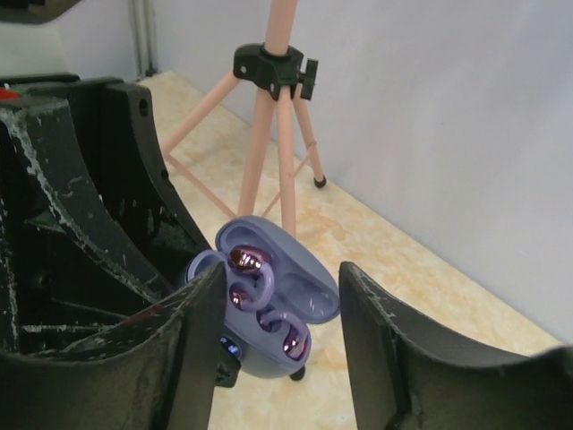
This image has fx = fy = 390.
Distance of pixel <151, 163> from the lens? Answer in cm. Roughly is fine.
around 17 cm
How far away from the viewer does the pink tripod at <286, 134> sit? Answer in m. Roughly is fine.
around 0.33 m
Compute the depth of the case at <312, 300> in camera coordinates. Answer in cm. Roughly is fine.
around 17 cm
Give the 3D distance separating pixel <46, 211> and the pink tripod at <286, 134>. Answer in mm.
around 229 mm
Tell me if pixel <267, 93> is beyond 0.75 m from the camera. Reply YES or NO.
NO
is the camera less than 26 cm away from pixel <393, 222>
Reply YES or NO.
NO
